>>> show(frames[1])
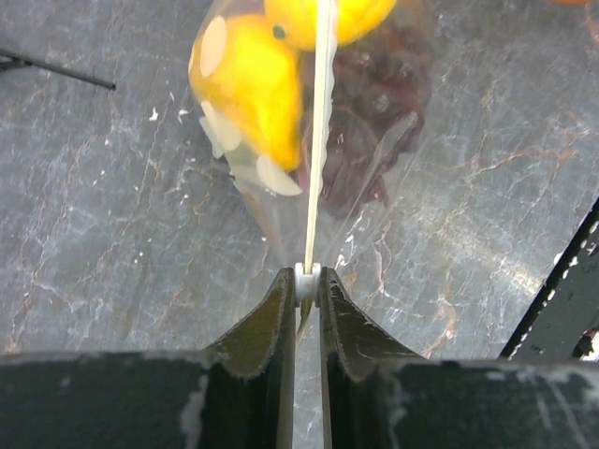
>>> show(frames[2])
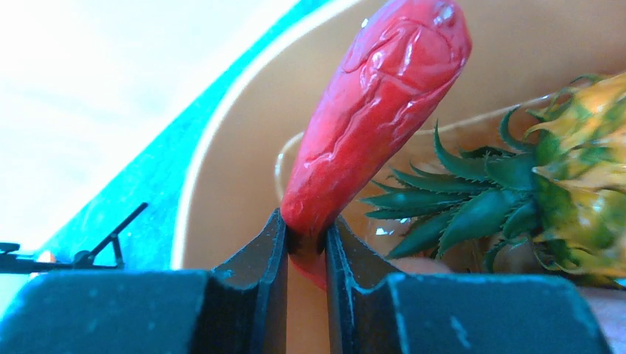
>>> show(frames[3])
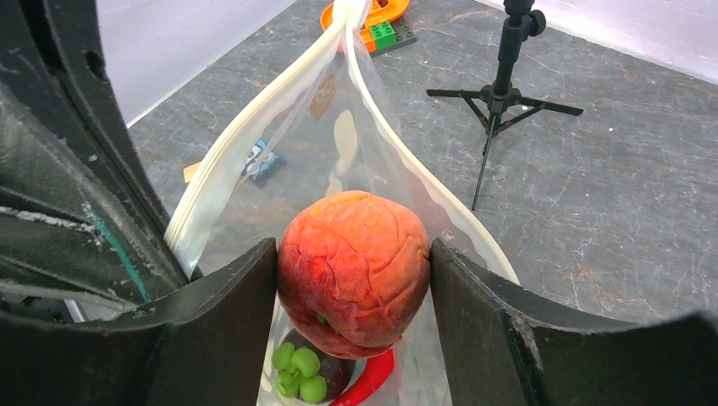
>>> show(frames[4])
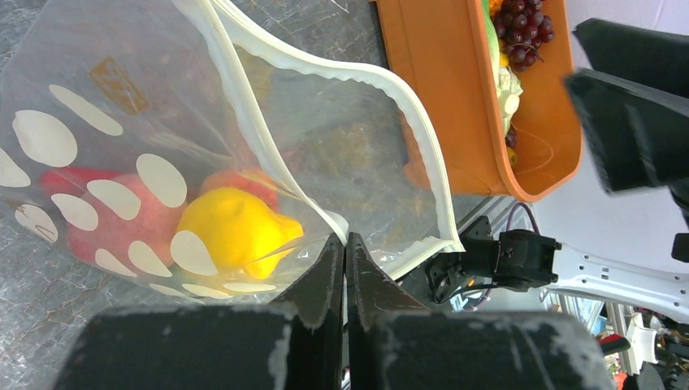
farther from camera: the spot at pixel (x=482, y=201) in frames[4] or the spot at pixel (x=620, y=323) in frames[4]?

The spot at pixel (x=620, y=323) in frames[4]

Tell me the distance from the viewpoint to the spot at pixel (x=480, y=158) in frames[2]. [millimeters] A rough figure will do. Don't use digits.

One hundred sixty-five millimetres

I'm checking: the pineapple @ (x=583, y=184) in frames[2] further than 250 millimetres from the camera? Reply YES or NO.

NO

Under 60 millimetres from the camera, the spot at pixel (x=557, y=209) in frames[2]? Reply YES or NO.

NO

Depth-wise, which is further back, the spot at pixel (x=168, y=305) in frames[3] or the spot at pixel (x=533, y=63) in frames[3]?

The spot at pixel (x=533, y=63) in frames[3]

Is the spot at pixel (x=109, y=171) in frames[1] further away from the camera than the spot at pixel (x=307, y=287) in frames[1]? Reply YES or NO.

YES

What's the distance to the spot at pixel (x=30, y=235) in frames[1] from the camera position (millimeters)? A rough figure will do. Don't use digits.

Three hundred forty-seven millimetres

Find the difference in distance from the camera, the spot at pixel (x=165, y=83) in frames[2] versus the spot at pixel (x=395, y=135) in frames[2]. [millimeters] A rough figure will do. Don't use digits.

Four hundred twenty-six millimetres

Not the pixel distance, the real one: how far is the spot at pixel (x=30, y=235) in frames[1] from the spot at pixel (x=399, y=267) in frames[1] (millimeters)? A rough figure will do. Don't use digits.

Three hundred eleven millimetres

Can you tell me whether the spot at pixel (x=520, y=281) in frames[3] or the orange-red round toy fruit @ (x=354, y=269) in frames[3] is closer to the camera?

The orange-red round toy fruit @ (x=354, y=269) in frames[3]

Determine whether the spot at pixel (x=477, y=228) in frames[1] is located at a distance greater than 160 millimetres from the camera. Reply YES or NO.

YES

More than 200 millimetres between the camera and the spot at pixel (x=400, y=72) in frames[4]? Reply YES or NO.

YES

